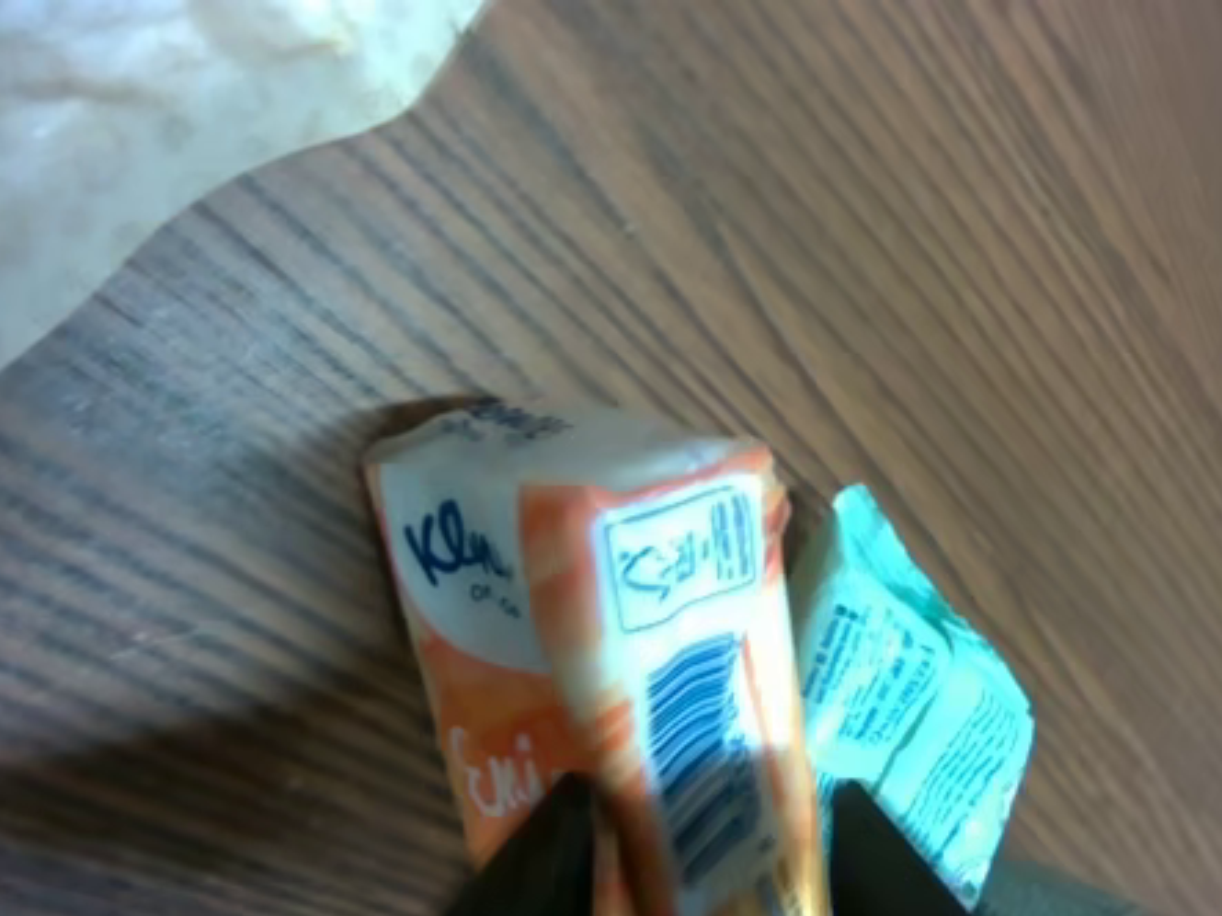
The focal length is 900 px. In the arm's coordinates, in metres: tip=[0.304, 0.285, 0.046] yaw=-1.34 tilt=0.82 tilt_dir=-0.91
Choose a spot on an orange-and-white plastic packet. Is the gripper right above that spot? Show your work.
Orange-and-white plastic packet: at (649, 635)
Spot straight below the gripper: (718, 822)
Gap right in the picture ≈ -0.011 m
Gap up in the picture ≈ 0.022 m
Picture right, in the arm's axes = (cos(yaw), sin(yaw)) = (cos(-1.34), sin(-1.34)) = (0.229, -0.973)
Picture up, in the arm's axes = (-sin(yaw), cos(yaw)) = (0.973, 0.229)
Move = gap right × picture right + gap up × picture up = -0.011 × (0.229, -0.973) + 0.022 × (0.973, 0.229) = (0.019, 0.016) m
Target = tip + move = (0.304, 0.285) + (0.019, 0.016) = (0.323, 0.301) m
Distance to move = √(0.019² + 0.016²) = 0.025 m
Lined up (within 0.02 m)? 0.025 ≥ 0.02, so no
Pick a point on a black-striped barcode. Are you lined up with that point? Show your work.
Black-striped barcode: at (707, 743)
Spot straight below the gripper: (718, 822)
Gap right in the picture ≈ -0.006 m
Gap up in the picture ≈ 0.011 m
Picture right, in the arm's axes = (cos(yaw), sin(yaw)) = (cos(-1.34), sin(-1.34)) = (0.229, -0.973)
Picture up, in the arm's axes = (-sin(yaw), cos(yaw)) = (0.973, 0.229)
Move = gap right × picture right + gap up × picture up = -0.006 × (0.229, -0.973) + 0.011 × (0.973, 0.229) = (0.009, 0.008) m
Target = tip + move = (0.304, 0.285) + (0.009, 0.008) = (0.313, 0.293) m
Distance to move = √(0.009² + 0.008²) = 0.012 m
Lined up (within 0.02 m)? 0.012 < 0.02, so yes
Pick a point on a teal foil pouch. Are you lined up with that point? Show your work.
Teal foil pouch: at (908, 693)
Spot straight below the gripper: (718, 822)
Gap right in the picture ≈ 0.067 m
Gap up in the picture ≈ -0.009 m (measured in the arm's xy plane; from this camera angle, the point appears above the landing spot)
Picture right, in the arm's axes = (cos(yaw), sin(yaw)) = (cos(-1.34), sin(-1.34)) = (0.229, -0.973)
Picture up, in the arm's axes = (-sin(yaw), cos(yaw)) = (0.973, 0.229)
Move = gap right × picture right + gap up × picture up = 0.067 × (0.229, -0.973) + (-0.009) × (0.973, 0.229) = (0.007, -0.067) m
Target = tip + move = (0.304, 0.285) + (0.007, -0.067) = (0.311, 0.218) m
Distance to move = √(0.007² + (-0.067)²) = 0.067 m
Lined up (within 0.02 m)? 0.067 ≥ 0.02, so no
